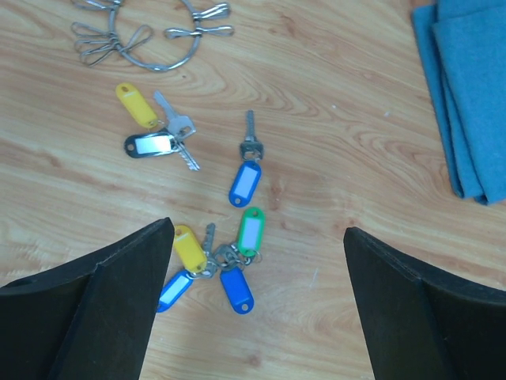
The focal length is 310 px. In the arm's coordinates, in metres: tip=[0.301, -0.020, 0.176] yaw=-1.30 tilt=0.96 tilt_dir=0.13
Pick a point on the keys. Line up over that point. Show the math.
Keys: pixel (190, 248)
Going straight down, the gripper lands at: (224, 222)
Offset right in the image ≈ -0.032 m
Offset up in the image ≈ -0.025 m
Image right, in the arm's axes = (cos(yaw), sin(yaw)) = (cos(-1.30), sin(-1.30)) = (0.267, -0.964)
Image up, in the arm's axes = (-sin(yaw), cos(yaw)) = (0.964, 0.267)
Move = offset right × image right + offset up × image up = -0.032 × (0.267, -0.964) + (-0.025) × (0.964, 0.267) = (-0.033, 0.024) m
Target = tip + move = (0.301, -0.020) + (-0.033, 0.024) = (0.268, 0.004) m
Length of the move = √((-0.033)² + 0.024²) = 0.041 m
Lined up before the move (within 0.02 m)? 0.041 ≥ 0.02, so no
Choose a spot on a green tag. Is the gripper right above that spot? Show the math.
Green tag: pixel (251, 231)
Going straight down, the gripper lands at: (224, 222)
Offset right in the image ≈ 0.027 m
Offset up in the image ≈ -0.008 m
Image right, in the arm's axes = (cos(yaw), sin(yaw)) = (cos(-1.30), sin(-1.30)) = (0.267, -0.964)
Image up, in the arm's axes = (-sin(yaw), cos(yaw)) = (0.964, 0.267)
Move = offset right × image right + offset up × image up = 0.027 × (0.267, -0.964) + (-0.008) × (0.964, 0.267) = (-0.001, -0.028) m
Target = tip + move = (0.301, -0.020) + (-0.001, -0.028) = (0.300, -0.048) m
Length of the move = √((-0.001)² + (-0.028)²) = 0.028 m
Lined up (within 0.02 m)? 0.028 ≥ 0.02, so no
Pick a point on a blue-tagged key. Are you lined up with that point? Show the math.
Blue-tagged key: pixel (244, 182)
Going straight down, the gripper lands at: (224, 222)
Offset right in the image ≈ 0.019 m
Offset up in the image ≈ 0.041 m
Image right, in the arm's axes = (cos(yaw), sin(yaw)) = (cos(-1.30), sin(-1.30)) = (0.267, -0.964)
Image up, in the arm's axes = (-sin(yaw), cos(yaw)) = (0.964, 0.267)
Move = offset right × image right + offset up × image up = 0.019 × (0.267, -0.964) + 0.041 × (0.964, 0.267) = (0.045, -0.007) m
Target = tip + move = (0.301, -0.020) + (0.045, -0.007) = (0.346, -0.027) m
Length of the move = √(0.045² + (-0.007)²) = 0.046 m
Lined up (within 0.02 m)? 0.046 ≥ 0.02, so no
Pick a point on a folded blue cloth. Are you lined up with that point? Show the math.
Folded blue cloth: pixel (466, 95)
Going straight down, the gripper lands at: (224, 222)
Offset right in the image ≈ 0.270 m
Offset up in the image ≈ 0.151 m
Image right, in the arm's axes = (cos(yaw), sin(yaw)) = (cos(-1.30), sin(-1.30)) = (0.267, -0.964)
Image up, in the arm's axes = (-sin(yaw), cos(yaw)) = (0.964, 0.267)
Move = offset right × image right + offset up × image up = 0.270 × (0.267, -0.964) + 0.151 × (0.964, 0.267) = (0.218, -0.220) m
Target = tip + move = (0.301, -0.020) + (0.218, -0.220) = (0.519, -0.240) m
Length of the move = √(0.218² + (-0.220)²) = 0.310 m
Lined up (within 0.02 m)? 0.310 ≥ 0.02, so no
